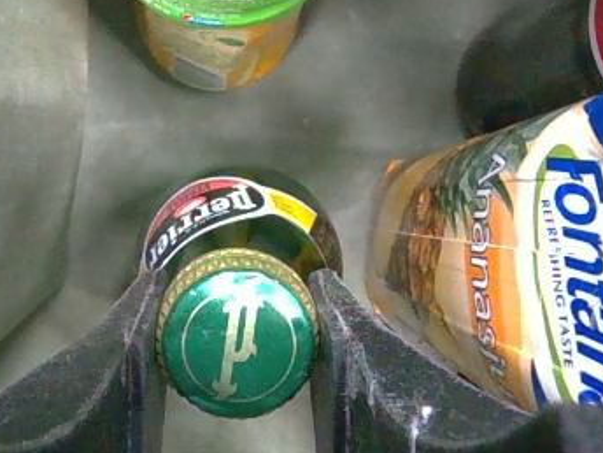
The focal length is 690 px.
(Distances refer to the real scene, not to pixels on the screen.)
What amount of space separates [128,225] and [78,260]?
0.027 metres

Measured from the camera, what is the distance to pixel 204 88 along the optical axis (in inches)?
11.21

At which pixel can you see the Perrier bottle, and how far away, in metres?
[237, 337], 0.111 metres

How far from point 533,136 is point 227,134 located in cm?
16.9

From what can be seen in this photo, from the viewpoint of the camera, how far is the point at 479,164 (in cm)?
17.4

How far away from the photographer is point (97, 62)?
0.286 meters

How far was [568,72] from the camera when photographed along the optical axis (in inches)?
8.40

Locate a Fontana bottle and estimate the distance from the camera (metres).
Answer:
(584, 255), 0.124 metres

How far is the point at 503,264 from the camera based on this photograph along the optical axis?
0.149 metres

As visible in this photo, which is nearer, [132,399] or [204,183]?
[132,399]

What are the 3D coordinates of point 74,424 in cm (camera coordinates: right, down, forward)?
(-2.3, 2.0, 6.8)

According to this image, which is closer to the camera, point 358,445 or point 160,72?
point 358,445

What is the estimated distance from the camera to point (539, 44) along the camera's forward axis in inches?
9.40

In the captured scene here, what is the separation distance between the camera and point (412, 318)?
21.3 centimetres

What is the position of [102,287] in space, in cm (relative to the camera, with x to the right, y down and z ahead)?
(-8.6, 2.6, 29.1)

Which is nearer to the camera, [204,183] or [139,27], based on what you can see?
[204,183]

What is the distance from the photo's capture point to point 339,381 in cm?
10.2

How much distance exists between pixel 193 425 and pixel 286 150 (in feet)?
0.416

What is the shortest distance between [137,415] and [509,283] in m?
0.082
